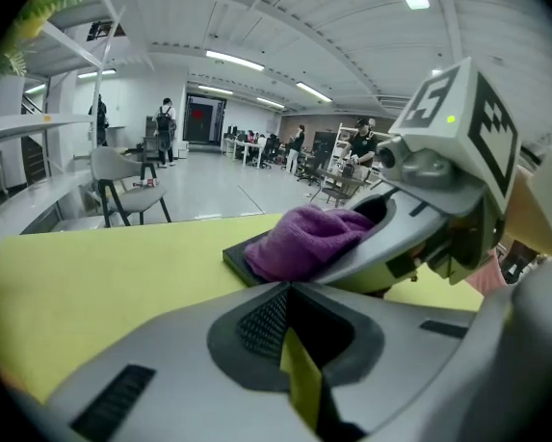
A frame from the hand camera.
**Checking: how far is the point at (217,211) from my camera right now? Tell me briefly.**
About 178.1 cm from the camera.

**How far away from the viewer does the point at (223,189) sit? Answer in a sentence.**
I'd say 246.8 cm.

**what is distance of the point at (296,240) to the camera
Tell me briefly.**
Close to 9.7 cm.

